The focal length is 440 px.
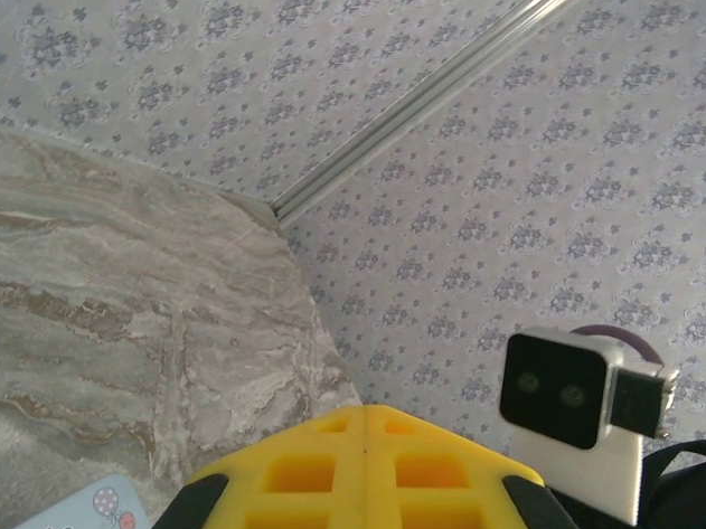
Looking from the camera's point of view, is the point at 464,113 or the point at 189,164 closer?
the point at 189,164

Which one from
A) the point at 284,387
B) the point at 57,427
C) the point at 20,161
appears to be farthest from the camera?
the point at 284,387

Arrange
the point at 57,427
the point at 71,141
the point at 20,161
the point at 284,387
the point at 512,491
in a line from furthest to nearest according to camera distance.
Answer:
the point at 284,387 > the point at 71,141 > the point at 20,161 > the point at 57,427 > the point at 512,491

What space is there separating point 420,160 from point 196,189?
1.235ft

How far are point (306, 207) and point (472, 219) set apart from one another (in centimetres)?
32.5

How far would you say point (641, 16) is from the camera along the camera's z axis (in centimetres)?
63.2

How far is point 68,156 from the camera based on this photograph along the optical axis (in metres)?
0.502

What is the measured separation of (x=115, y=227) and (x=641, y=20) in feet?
2.523

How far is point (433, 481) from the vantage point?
72 mm

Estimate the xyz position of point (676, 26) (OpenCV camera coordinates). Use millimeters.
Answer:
(452, -333, 612)

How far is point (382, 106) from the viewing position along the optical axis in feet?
2.483

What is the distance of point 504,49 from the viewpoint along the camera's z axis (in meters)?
0.708

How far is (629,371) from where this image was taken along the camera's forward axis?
146 mm

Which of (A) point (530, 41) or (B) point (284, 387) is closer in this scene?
(B) point (284, 387)

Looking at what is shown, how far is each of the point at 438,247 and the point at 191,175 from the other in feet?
1.350

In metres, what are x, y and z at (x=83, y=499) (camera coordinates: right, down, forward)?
(-0.167, 0.145, 0.267)

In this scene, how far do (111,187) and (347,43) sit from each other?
360 millimetres

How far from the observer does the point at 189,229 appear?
61.4 centimetres

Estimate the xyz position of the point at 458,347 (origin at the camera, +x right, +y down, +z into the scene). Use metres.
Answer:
(0.167, 0.132, 0.698)

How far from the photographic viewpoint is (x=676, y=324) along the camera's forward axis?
0.573m

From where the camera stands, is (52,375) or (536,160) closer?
(52,375)

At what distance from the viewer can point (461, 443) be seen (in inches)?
2.85

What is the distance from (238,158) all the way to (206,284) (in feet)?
0.747
